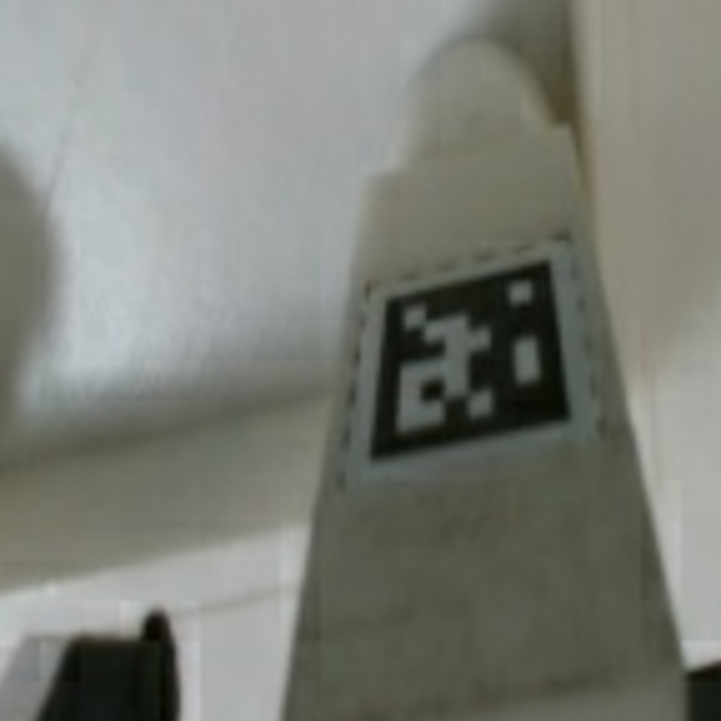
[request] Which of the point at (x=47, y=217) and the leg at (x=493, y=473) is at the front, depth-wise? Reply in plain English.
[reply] Of the point at (x=47, y=217) and the leg at (x=493, y=473), the one in front from the camera's view is the leg at (x=493, y=473).
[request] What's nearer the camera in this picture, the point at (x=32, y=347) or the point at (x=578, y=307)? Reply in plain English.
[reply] Of the point at (x=32, y=347) and the point at (x=578, y=307), the camera is closer to the point at (x=578, y=307).
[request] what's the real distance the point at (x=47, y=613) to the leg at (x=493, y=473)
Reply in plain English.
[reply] The vector from the point at (x=47, y=613) to the leg at (x=493, y=473) has a length of 4.0in.
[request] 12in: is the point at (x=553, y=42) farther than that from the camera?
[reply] no
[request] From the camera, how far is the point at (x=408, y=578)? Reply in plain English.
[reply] The z-distance from the camera to the point at (x=408, y=578) is 2.8in.
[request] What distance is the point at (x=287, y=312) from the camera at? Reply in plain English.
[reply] The camera sees the point at (x=287, y=312) at a depth of 6.1in.
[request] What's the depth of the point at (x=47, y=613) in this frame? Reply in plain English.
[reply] The distance between the lens and the point at (x=47, y=613) is 5.9in.
